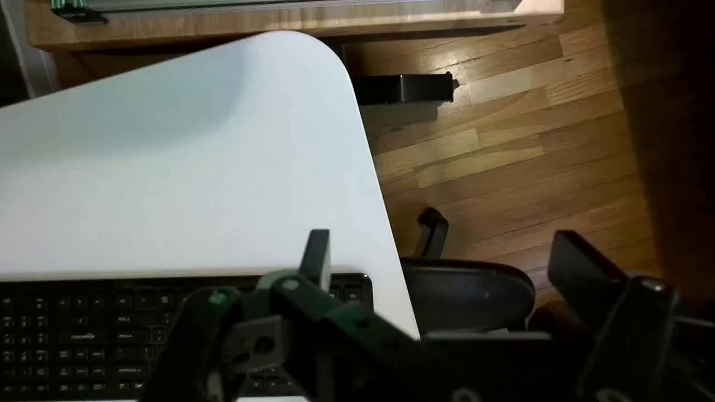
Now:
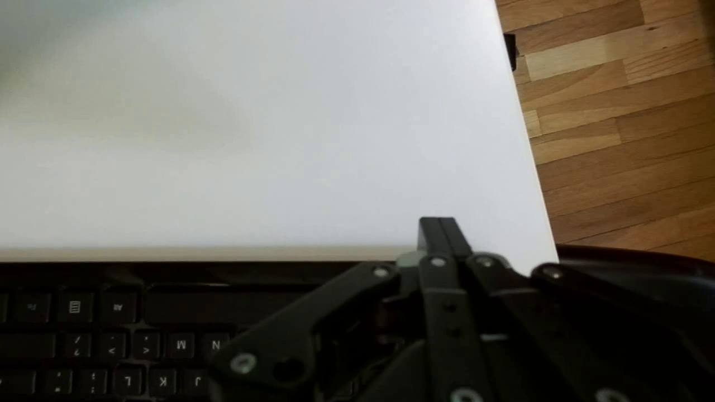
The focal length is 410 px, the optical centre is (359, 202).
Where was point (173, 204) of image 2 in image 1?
[206, 246]
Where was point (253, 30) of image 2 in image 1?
[244, 157]
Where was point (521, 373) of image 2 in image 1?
on the gripper
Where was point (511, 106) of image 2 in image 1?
[376, 194]
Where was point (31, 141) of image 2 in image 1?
[132, 215]
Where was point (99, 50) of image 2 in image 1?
[165, 168]
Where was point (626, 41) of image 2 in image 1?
[548, 71]
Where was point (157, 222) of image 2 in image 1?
[198, 255]
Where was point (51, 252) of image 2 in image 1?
[145, 271]
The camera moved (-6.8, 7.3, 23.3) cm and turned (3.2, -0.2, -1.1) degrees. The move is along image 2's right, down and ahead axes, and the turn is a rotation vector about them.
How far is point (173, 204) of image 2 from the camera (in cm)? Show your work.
Match in image 1: (206, 246)
Lens distortion: small
Corrected for the turn = (206, 246) rotated by (-3.2, 0.2, 1.1) degrees = (205, 266)
Disparity in y = 266 - 204 = 62 px
Pixels from centre = 266 - 202 = 64 px
Depth = (focal length * move down - pixels from centre * move ahead) / disparity = (410 * 7.3 - 64 * 23.3) / 62 = (2993 - 1491.2) / 62 = 1501.8 / 62 = 24.2 cm
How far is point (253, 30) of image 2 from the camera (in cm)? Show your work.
Match in image 1: (244, 157)
Lens distortion: small
Corrected for the turn = (244, 157) rotated by (-3.2, 0.2, 1.1) degrees = (247, 178)
Disparity in y = 178 - 30 = 148 px
Pixels from centre = 178 - 202 = -24 px
Depth = (focal length * move down - pixels from centre * move ahead) / disparity = (410 * 7.3 - (-24) * 23.3) / 148 = (2993 - (-559.2)) / 148 = 3552.2 / 148 = 24.0 cm
